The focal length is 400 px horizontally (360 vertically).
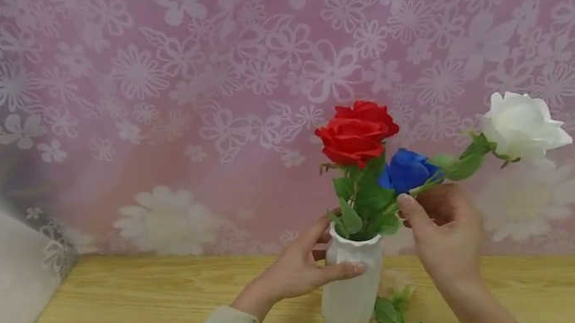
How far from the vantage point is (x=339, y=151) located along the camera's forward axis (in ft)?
1.430

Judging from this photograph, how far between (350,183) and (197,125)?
0.824 ft

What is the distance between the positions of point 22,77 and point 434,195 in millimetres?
526

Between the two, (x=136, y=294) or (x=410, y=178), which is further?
(x=136, y=294)

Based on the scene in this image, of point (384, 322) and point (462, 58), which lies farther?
point (384, 322)

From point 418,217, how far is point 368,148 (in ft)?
0.326

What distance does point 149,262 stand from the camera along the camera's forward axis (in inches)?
29.67

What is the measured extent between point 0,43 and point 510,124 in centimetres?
56.1

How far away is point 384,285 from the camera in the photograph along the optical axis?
0.625 m

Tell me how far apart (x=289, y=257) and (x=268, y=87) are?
9.99 inches

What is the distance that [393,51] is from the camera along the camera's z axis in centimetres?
51.6

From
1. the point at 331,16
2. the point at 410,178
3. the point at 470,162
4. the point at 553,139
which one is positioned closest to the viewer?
the point at 553,139

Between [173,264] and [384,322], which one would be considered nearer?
[384,322]

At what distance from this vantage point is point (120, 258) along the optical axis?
0.766 metres

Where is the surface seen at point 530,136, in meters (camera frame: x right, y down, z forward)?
(0.204, -0.023, 0.337)

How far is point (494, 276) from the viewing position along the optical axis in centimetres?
68.6

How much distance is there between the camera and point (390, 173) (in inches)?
18.73

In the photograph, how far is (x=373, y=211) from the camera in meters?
0.503

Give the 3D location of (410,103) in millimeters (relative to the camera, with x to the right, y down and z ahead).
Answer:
(168, -86, 561)

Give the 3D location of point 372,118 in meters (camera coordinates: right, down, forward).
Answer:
(0.100, -0.055, 0.479)

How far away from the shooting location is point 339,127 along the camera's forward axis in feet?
1.499

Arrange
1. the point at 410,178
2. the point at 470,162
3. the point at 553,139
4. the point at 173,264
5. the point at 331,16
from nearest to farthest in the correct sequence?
the point at 553,139 < the point at 470,162 < the point at 410,178 < the point at 331,16 < the point at 173,264

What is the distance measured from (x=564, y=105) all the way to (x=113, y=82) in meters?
0.603
